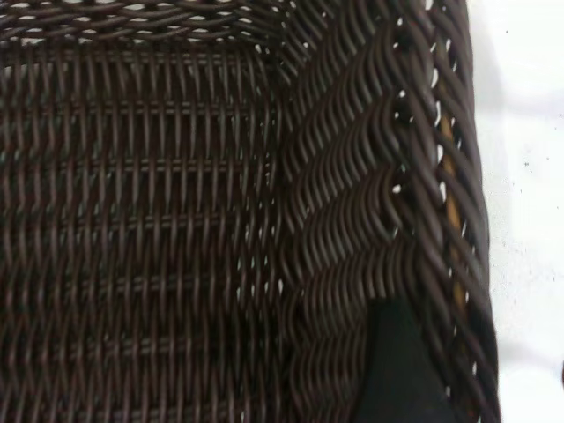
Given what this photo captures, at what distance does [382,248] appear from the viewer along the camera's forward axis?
5.92 inches

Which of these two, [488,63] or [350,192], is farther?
[488,63]

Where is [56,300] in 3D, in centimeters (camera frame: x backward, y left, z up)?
(-20.3, 8.6, -3.1)

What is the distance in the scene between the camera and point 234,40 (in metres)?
0.24

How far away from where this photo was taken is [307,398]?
0.637 feet

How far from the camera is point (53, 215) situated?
0.693 feet

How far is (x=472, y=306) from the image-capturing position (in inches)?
4.91

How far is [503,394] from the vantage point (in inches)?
8.46

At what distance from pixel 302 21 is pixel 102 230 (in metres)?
0.11

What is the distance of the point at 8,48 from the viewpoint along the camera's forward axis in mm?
229

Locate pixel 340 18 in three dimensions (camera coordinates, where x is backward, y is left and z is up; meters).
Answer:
(-0.187, -0.018, 0.068)

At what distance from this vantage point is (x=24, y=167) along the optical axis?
0.709 feet

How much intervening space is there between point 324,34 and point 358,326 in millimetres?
107

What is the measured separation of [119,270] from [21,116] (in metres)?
0.08

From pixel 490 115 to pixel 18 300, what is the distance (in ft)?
0.69

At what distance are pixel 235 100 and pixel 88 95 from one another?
61 millimetres

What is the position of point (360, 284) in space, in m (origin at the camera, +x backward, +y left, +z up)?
(-0.162, -0.022, -0.020)

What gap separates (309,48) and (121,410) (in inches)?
6.08

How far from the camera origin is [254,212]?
0.22 metres
